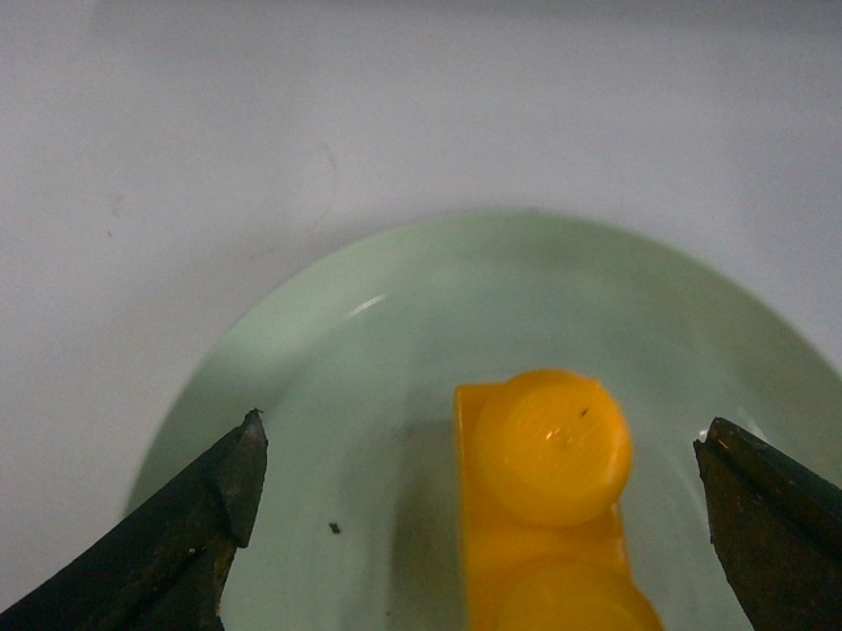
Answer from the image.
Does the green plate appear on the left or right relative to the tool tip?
Left

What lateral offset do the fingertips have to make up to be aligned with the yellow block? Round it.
Right 1 centimeter

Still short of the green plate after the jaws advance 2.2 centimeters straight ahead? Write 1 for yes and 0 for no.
1

